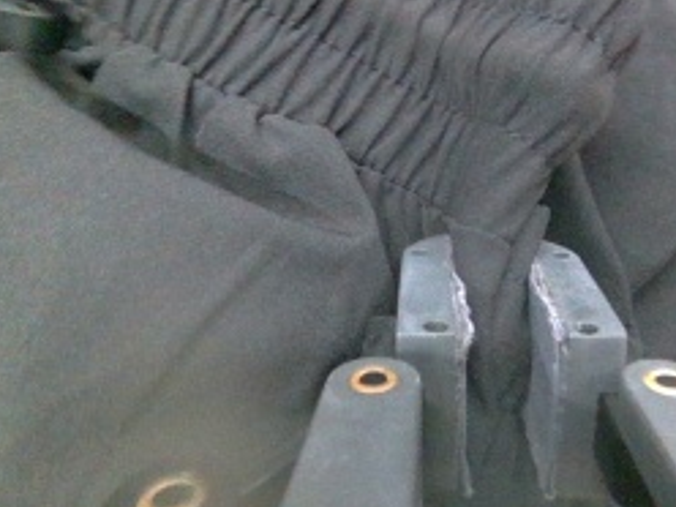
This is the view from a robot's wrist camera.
In this picture, how far from the camera is pixel (369,418)? Tell me briefly. Answer: The distance from the camera to pixel (369,418) is 0.065 meters.
Compute the depth of the waistband at (402,50) in camera coordinates. Answer in a sentence. Answer: The photo places the waistband at (402,50) at a depth of 0.139 meters.
Compared with pixel (462,9), is pixel (576,279) farther from the camera? Answer: No.
please estimate depth for pixel (243,257)
Tell me briefly. Answer: The camera sees pixel (243,257) at a depth of 0.118 meters.
Camera distance of pixel (333,213)? Tell me briefly. Answer: The depth of pixel (333,213) is 0.141 meters.
